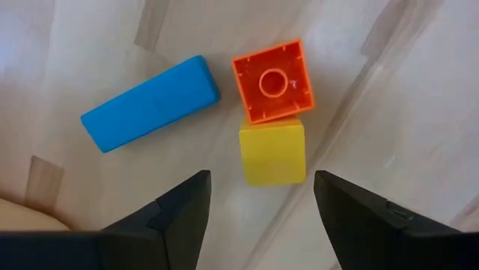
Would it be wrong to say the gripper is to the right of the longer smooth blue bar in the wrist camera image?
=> no
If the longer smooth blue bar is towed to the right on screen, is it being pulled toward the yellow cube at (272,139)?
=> yes
